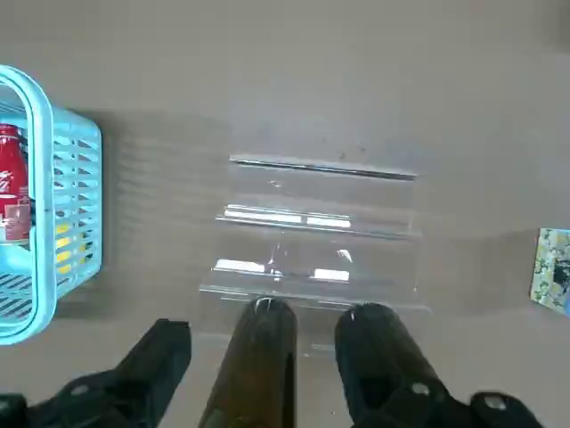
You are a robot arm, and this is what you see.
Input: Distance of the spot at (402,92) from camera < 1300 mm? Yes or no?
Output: yes
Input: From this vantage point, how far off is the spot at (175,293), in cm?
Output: I'd say 57.9 cm.
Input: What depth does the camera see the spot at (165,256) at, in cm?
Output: The camera is 57.1 cm from the spot at (165,256).
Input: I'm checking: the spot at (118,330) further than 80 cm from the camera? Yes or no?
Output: no
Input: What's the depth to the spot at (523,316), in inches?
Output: Maybe 22.3 in.
